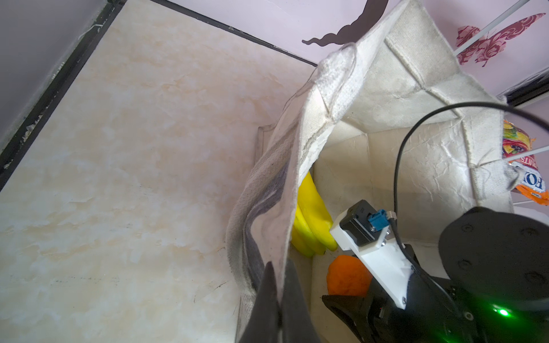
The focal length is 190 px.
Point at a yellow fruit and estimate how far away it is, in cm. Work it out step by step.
Location: (313, 220)
Opposite edges: (305, 219), (326, 209)
Size in the image = sqrt((326 - 305)**2 + (219 - 209)**2) = 23 px
Actual size ~ 3.8 cm
Depth = focal length * actual size / size in the image = 190 * 3.8 / 23 = 31.4 cm
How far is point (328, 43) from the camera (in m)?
0.548
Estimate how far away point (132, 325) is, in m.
0.243
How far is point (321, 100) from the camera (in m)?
0.122
